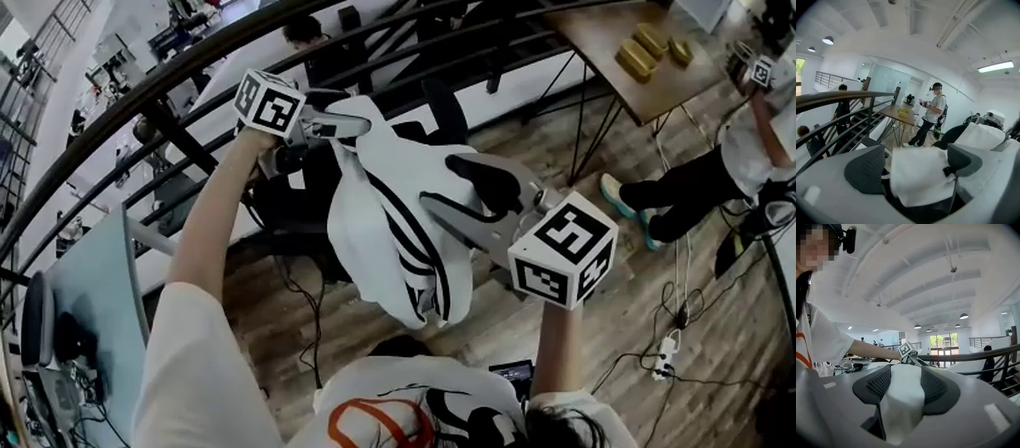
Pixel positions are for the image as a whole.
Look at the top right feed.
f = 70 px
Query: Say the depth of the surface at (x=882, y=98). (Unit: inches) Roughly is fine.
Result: 169 inches
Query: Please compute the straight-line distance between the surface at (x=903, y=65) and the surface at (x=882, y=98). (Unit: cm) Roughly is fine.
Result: 270 centimeters
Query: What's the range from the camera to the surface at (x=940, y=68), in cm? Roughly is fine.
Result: 205 centimeters
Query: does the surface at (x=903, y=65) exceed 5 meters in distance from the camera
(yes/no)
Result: no
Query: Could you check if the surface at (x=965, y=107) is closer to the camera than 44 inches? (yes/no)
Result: no
